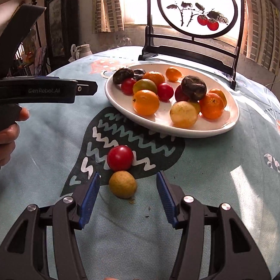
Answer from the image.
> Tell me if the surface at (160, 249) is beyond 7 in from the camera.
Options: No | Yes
No
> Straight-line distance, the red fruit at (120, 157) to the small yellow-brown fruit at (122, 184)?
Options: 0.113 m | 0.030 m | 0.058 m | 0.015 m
0.030 m
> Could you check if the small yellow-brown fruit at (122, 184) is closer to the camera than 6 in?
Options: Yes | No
Yes
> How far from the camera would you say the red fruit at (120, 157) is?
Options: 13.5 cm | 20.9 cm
13.5 cm
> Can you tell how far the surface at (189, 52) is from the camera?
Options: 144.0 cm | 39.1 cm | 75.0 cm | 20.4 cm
39.1 cm
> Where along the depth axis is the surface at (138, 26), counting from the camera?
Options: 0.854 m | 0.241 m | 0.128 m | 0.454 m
0.854 m
